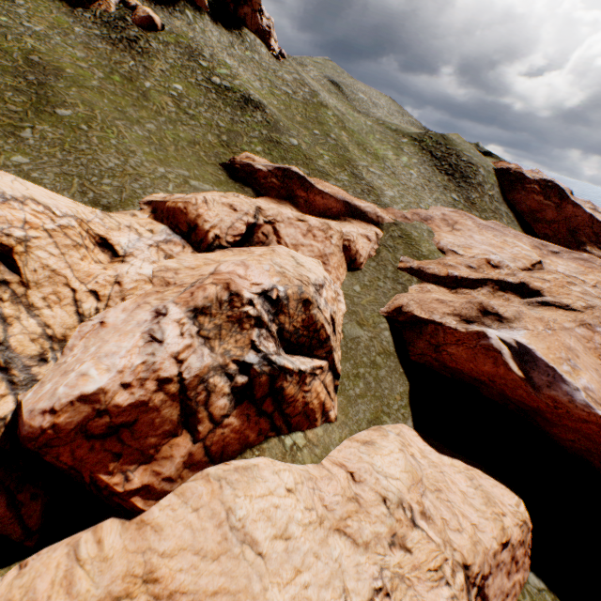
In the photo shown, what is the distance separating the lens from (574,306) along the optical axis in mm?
25953

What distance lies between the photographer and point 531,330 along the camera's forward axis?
69.9ft

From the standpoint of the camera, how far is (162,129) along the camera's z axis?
98.7 feet

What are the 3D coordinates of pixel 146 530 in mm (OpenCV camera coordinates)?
(-5787, 8602, 11258)

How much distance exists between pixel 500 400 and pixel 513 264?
1778 cm

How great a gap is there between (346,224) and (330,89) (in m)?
55.0

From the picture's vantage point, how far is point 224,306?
14797 millimetres

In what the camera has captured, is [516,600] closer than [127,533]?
No

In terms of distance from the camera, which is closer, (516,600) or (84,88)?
(516,600)

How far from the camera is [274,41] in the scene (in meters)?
53.9

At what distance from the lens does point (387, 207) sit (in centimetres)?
3641

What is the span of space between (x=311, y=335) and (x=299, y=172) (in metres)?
19.9

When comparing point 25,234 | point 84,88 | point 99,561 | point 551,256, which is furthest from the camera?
point 551,256

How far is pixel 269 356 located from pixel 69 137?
24765 mm

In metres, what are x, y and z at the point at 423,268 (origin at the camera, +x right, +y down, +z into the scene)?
(12.34, -3.24, 30.03)

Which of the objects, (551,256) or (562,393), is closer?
(562,393)

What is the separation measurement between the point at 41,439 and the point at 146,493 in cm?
431

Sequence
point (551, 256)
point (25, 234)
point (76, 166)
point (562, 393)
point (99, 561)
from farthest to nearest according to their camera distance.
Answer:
point (551, 256) → point (76, 166) → point (562, 393) → point (25, 234) → point (99, 561)

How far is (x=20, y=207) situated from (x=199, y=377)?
37.9 ft

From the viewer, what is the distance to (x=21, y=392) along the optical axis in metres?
12.4

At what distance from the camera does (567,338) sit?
21938mm

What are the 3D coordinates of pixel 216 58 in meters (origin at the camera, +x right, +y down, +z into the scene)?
(-11.41, -32.84, 40.81)

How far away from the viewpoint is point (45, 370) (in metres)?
13.2
